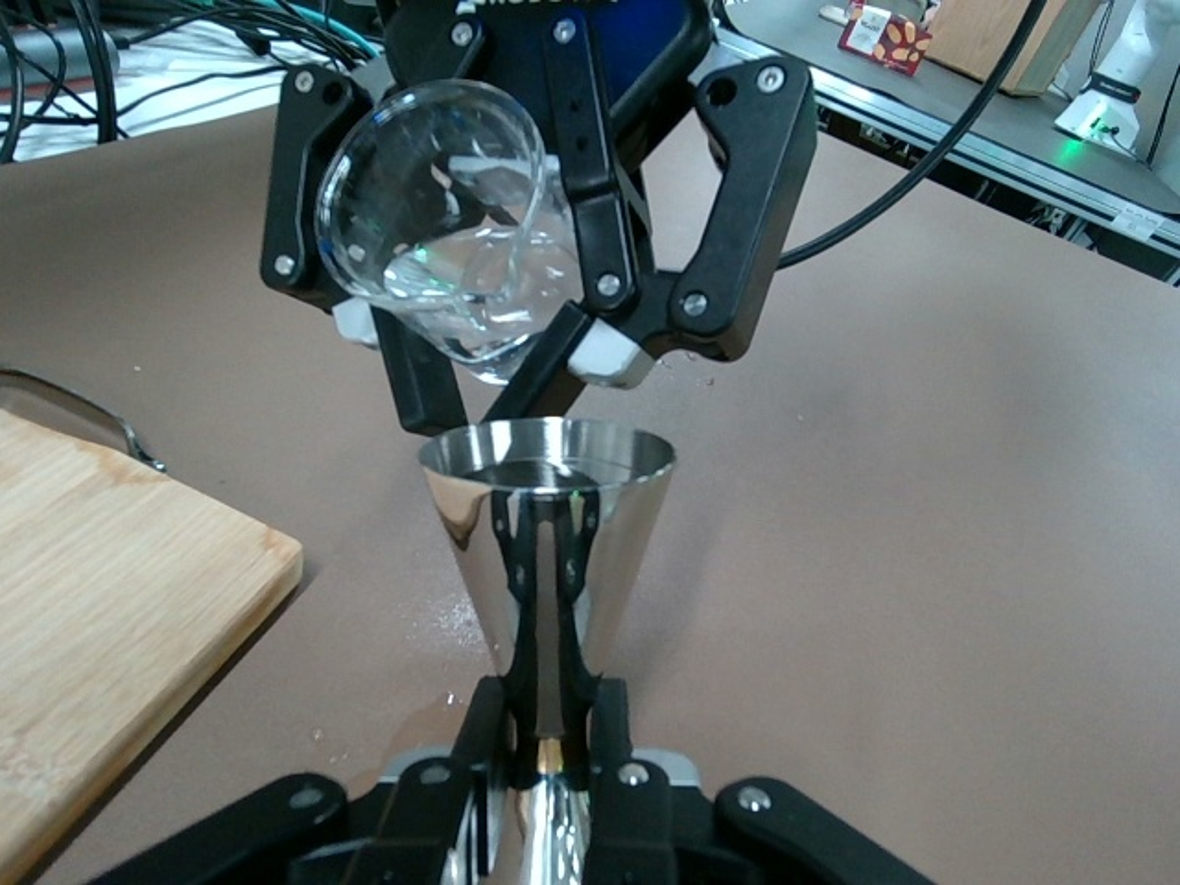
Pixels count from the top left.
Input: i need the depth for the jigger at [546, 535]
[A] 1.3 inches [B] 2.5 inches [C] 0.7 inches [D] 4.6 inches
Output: D
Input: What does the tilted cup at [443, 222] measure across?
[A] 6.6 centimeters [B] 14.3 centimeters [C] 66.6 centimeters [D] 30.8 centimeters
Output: A
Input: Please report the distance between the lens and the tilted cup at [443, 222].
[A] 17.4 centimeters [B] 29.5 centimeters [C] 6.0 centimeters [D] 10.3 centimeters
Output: A
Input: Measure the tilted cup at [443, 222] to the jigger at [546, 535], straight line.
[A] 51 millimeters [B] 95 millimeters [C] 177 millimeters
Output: B
